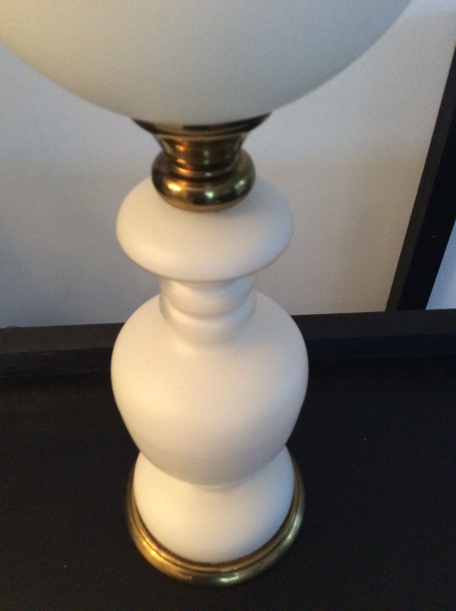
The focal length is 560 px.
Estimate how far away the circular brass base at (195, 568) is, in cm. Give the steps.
Endpoints: (126, 518), (303, 518)
Actual size ≈ 17.6 cm
Apparent size = 303 - 126 = 177 px
Depth = focal length × actual size / apparent size = 560 × 17.6 / 177 = 55.7 cm
